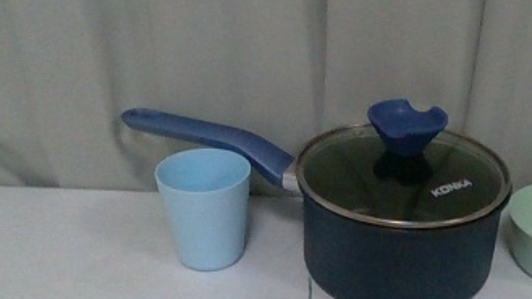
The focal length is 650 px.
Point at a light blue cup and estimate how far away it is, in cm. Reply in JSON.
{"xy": [198, 199], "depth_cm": 50.2}
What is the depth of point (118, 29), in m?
0.553
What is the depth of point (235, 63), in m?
0.558
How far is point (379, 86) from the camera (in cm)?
56.7
